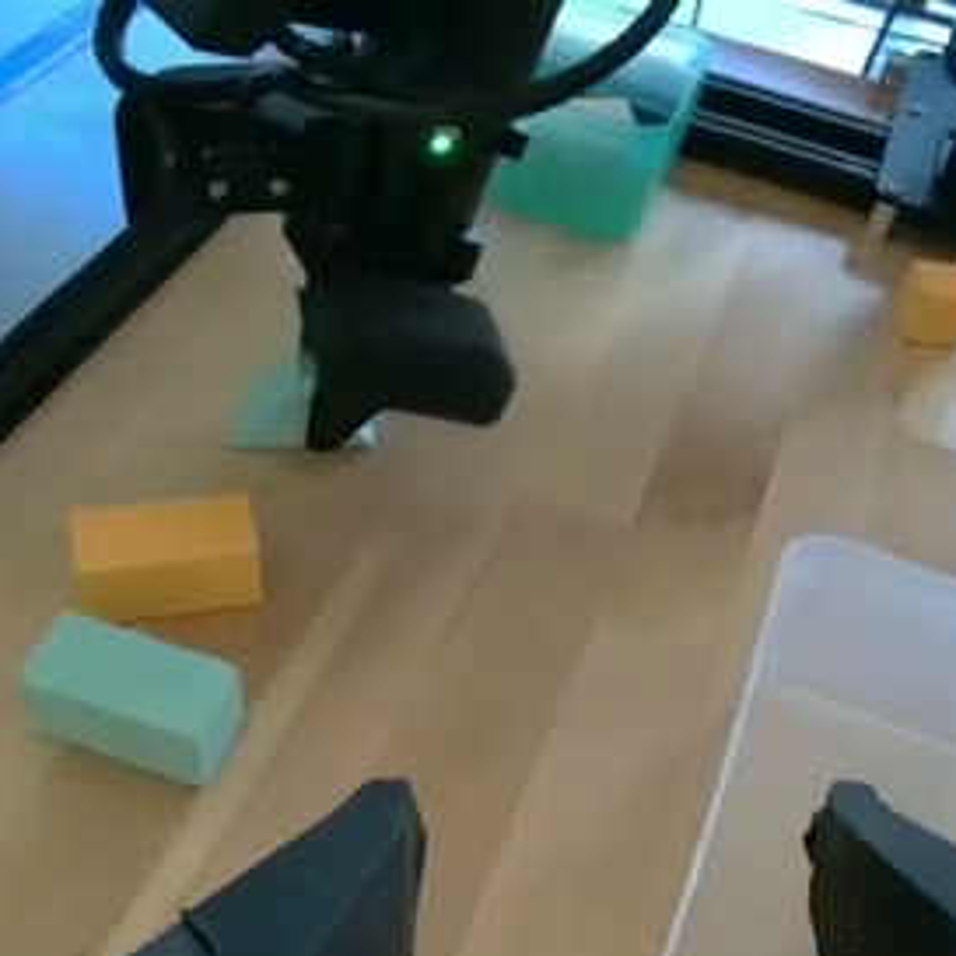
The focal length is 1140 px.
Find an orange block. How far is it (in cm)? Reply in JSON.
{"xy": [162, 555], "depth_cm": 39.1}
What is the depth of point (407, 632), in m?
0.420
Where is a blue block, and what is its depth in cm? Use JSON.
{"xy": [131, 698], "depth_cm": 35.2}
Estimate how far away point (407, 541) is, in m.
0.450
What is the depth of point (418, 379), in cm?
37.0
